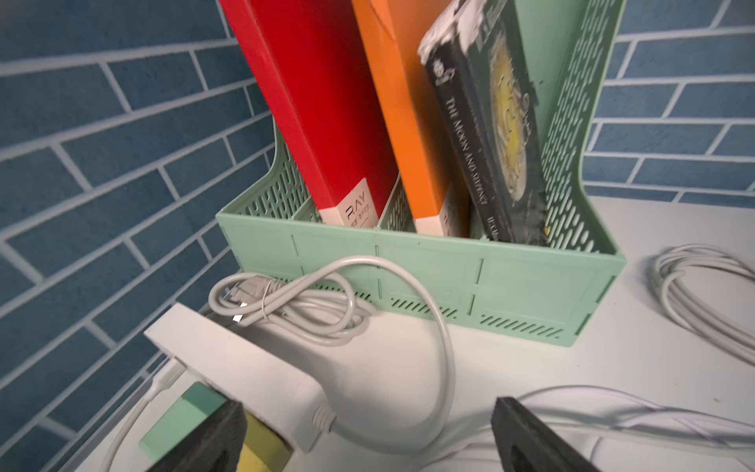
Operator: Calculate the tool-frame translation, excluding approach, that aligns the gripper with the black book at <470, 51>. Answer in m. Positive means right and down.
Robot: 0.049, -0.110
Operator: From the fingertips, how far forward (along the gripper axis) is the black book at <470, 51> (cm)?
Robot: 9.6
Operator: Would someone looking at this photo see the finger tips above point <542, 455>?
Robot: yes
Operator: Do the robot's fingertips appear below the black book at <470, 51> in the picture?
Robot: yes
